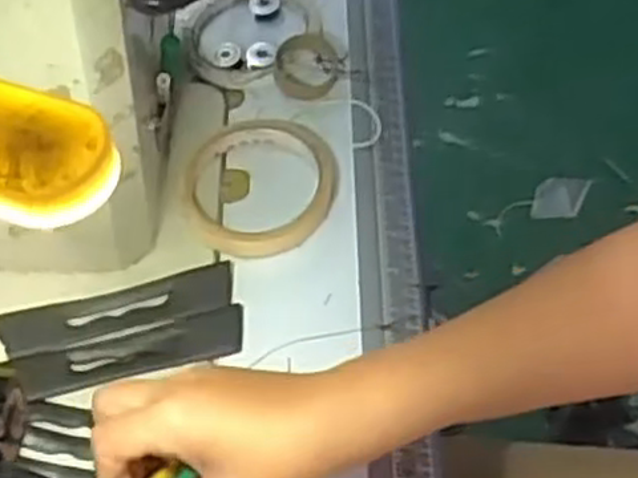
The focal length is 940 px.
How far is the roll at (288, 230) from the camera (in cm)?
54.7
